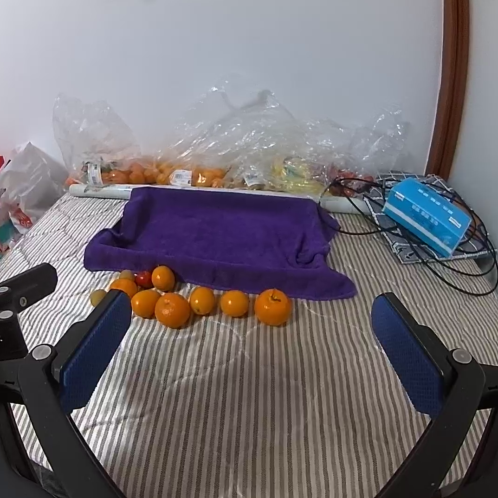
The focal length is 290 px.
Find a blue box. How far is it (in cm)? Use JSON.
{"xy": [414, 206], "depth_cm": 43.4}
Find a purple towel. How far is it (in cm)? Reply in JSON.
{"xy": [221, 239], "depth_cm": 46.9}
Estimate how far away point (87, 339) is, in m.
0.07
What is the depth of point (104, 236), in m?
0.41
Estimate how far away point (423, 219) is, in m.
0.42
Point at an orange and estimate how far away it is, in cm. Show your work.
Location: (272, 308)
Edge pixels: (254, 307), (291, 307)
Size in pixels = 291 - 254 = 37 px
Physical size ~ 4.3 cm
Distance = focal length * physical size / size in pixels = 290 * 4.3 / 37 = 33.7 cm
